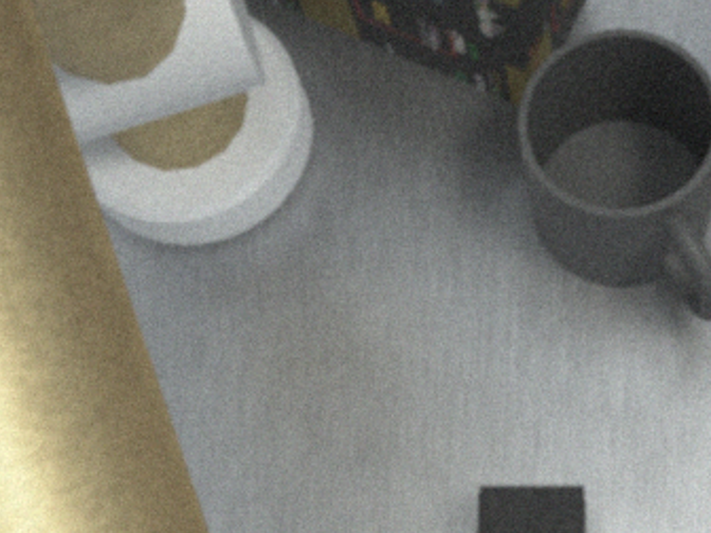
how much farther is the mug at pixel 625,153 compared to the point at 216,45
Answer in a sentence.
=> It's 3.9 inches farther away.
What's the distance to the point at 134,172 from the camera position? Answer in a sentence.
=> Its depth is about 27.4 inches.
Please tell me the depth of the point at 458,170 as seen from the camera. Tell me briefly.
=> Roughly 28.1 inches.
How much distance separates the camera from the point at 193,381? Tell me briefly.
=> 27.6 inches from the camera.
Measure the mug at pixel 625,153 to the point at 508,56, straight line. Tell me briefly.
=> ~2.7 inches
